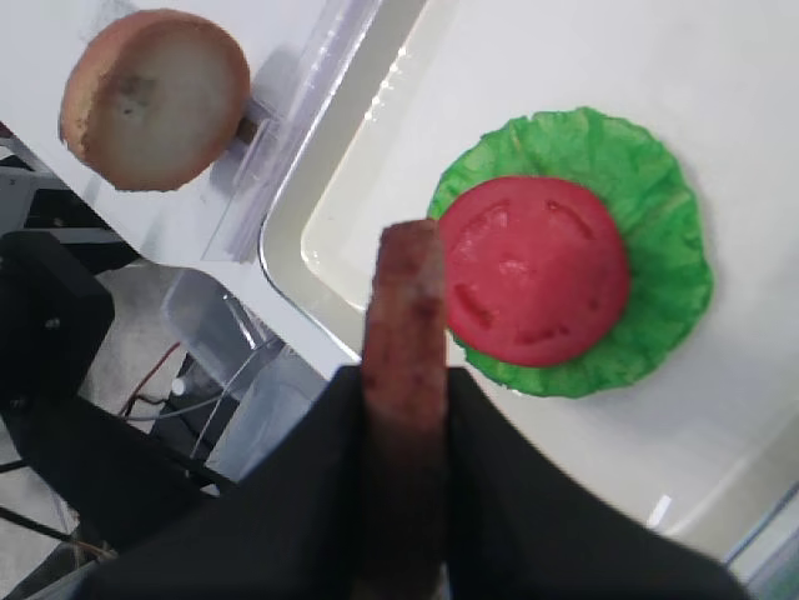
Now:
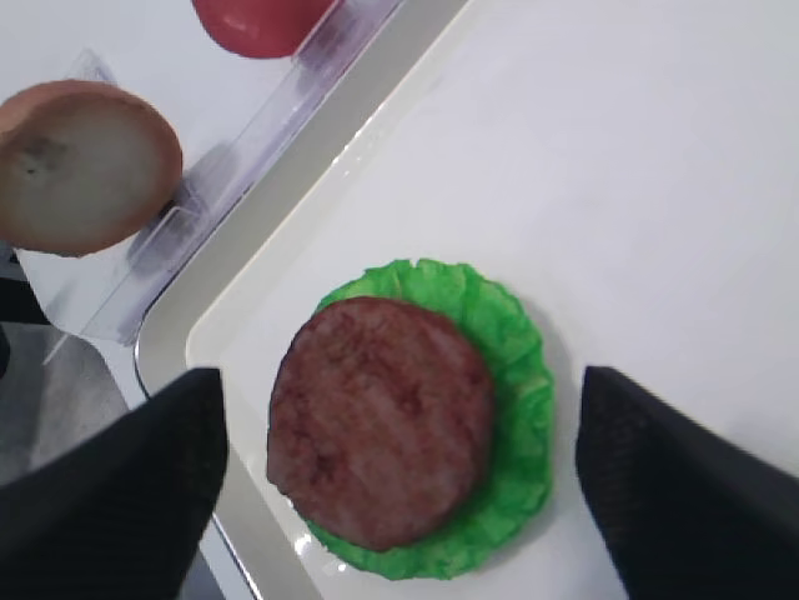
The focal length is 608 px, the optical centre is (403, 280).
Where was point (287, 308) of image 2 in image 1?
[395, 193]
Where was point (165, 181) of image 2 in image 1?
[238, 99]
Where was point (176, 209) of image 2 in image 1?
[267, 121]
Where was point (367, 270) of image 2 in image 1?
[484, 136]
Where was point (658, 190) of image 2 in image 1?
out of view
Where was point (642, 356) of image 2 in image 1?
[767, 154]
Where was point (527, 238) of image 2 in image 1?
[632, 67]
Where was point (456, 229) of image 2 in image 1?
[554, 76]
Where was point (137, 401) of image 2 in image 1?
[266, 312]
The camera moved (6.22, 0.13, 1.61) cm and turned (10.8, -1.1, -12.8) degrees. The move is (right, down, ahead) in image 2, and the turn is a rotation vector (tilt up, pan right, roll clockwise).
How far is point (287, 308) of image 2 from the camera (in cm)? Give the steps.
Match in image 1: (395, 193)
Lens distortion: small
Without the rotation = (395, 193) rotated by (-10.8, 1.1, 12.8) degrees = (413, 309)
Parallax in x = 413 - 287 = 126 px
Pixels from centre = 413 - 403 = 10 px
Depth = (focal length * move right - pixels from centre * move ahead) / parallax = (608 * 6.22 - 10 * 1.61) / 126 = (3781.76 - 16.1) / 126 = 3765.66 / 126 = 29.9 cm
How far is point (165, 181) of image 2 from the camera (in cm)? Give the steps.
Match in image 1: (238, 99)
Lens distortion: small
Without the rotation = (238, 99) rotated by (-10.8, 1.1, 12.8) degrees = (287, 189)
Parallax in x = 287 - 165 = 122 px
Pixels from centre = 287 - 403 = -116 px
Depth = (focal length * move right - pixels from centre * move ahead) / parallax = (608 * 6.22 - (-116) * 1.61) / 122 = (3781.76 - (-186.76)) / 122 = 3968.52 / 122 = 32.5 cm
